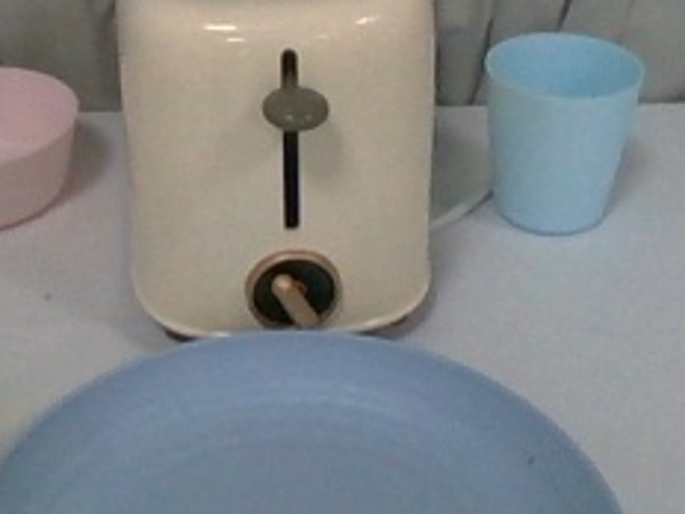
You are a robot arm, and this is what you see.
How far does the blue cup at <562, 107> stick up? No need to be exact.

8 cm

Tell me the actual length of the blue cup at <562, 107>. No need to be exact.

10 cm

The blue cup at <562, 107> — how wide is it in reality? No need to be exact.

7 cm

